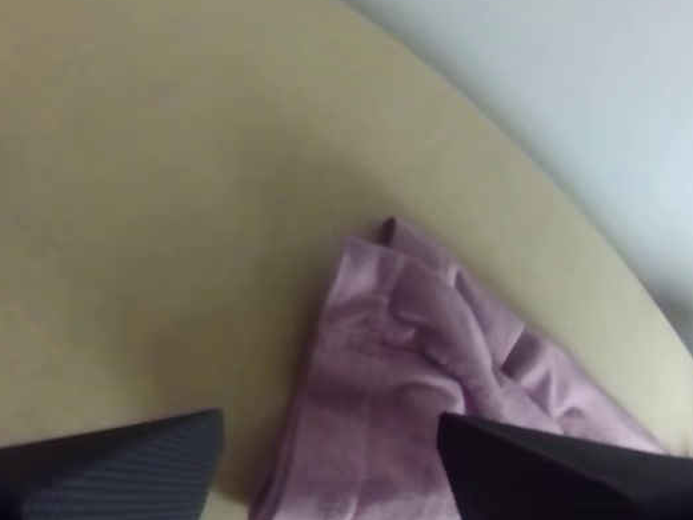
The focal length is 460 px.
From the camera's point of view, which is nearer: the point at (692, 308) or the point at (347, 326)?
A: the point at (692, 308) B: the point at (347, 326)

B

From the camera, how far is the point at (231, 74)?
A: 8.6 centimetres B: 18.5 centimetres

B

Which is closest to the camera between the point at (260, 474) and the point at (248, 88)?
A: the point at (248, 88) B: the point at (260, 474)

B

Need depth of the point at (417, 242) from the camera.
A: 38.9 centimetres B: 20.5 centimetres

B

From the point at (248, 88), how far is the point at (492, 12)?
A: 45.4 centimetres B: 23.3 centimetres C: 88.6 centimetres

B

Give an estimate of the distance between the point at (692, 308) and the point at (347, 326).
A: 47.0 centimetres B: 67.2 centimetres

B

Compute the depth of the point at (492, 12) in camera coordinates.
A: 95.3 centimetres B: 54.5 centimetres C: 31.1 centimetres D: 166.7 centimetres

C

